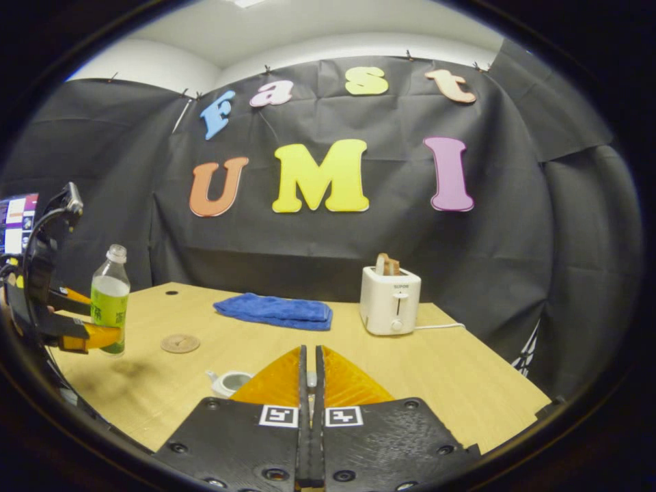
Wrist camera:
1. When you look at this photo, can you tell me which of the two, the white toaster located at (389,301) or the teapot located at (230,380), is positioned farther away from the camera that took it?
The more distant is the white toaster.
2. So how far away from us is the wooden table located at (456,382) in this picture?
It's 249 mm away.
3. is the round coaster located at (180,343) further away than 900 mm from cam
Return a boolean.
false
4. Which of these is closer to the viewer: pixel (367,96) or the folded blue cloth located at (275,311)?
The folded blue cloth located at (275,311), I think.
